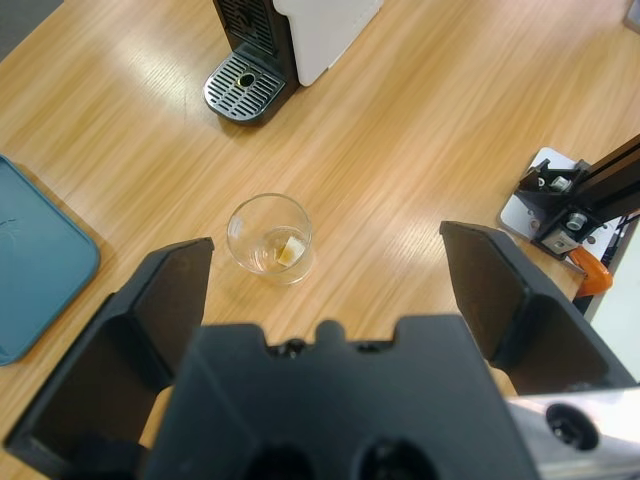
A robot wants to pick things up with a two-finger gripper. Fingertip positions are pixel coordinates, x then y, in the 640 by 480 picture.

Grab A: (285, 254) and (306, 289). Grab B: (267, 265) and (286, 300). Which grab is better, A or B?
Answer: A

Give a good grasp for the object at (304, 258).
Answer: [[288, 259], [305, 283]]

